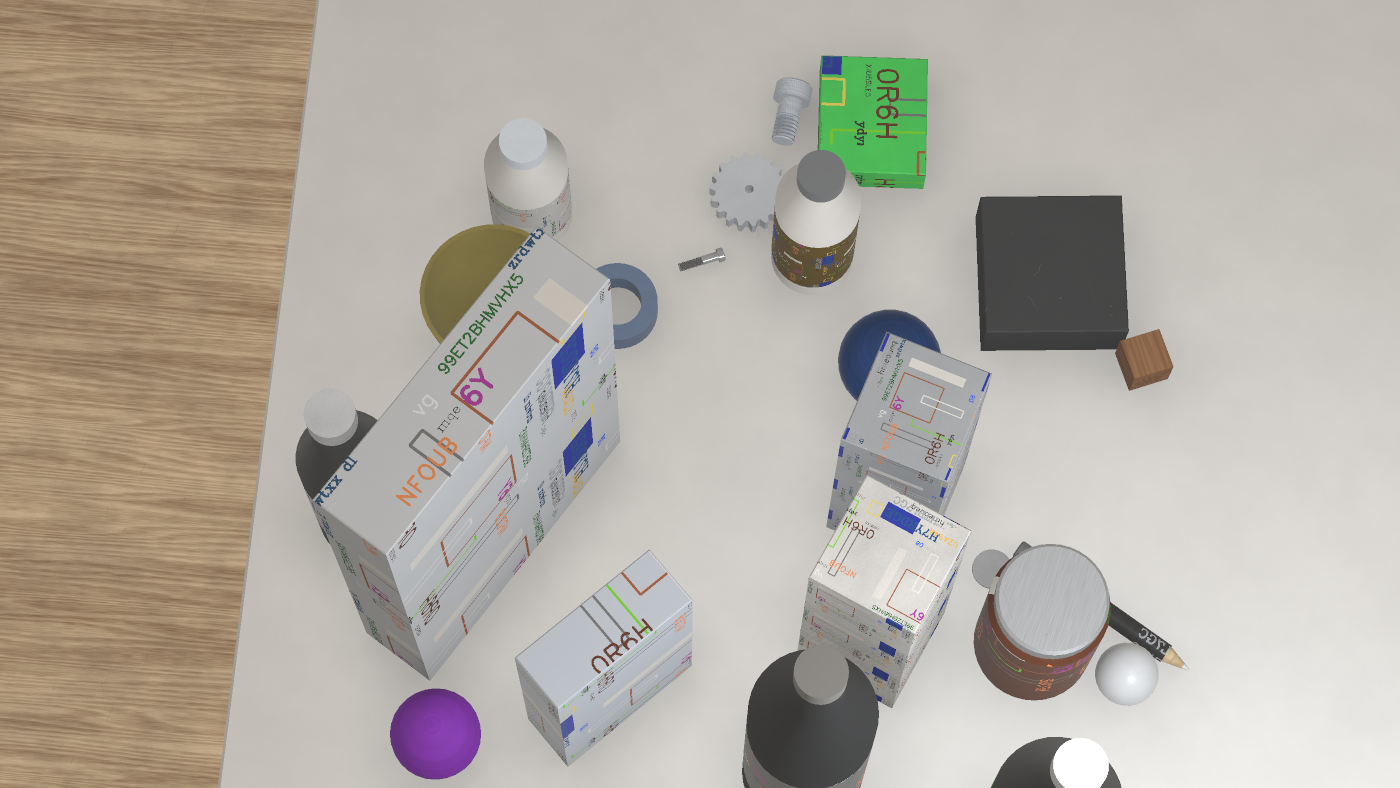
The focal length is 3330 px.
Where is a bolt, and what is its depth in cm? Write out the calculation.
Position in the image: (789, 108)
Endpoints: (782, 144), (796, 78)
Apparent size = √((796 - 782)² + (144 - 78)²) = 67 px
Real size ≈ 4.5 cm
Distance = focal length · real size / apparent size = 3330 · 4.5 / 67 = 223.7 cm
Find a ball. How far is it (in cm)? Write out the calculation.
Position in the image: (435, 733)
Endpoints: (390, 734), (480, 734)
Apparent size = 480 - 390 = 90 px
Real size ≈ 5.6 cm
Distance = focal length · real size / apparent size = 3330 · 5.6 / 90 = 207.2 cm
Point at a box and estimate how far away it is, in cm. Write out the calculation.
Position in the image: (1051, 273)
Endpoints: (1049, 196), (1054, 349)
Apparent size = √((1054 - 1049)² + (349 - 196)²) = 153 px
Real size ≈ 10.0 cm
Distance = focal length · real size / apparent size = 3330 · 10.0 / 153 = 217.6 cm
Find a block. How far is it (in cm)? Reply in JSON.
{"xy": [1144, 359], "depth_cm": 215.4}
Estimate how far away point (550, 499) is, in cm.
208.7
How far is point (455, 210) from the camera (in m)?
2.210
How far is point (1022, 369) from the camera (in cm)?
218.0
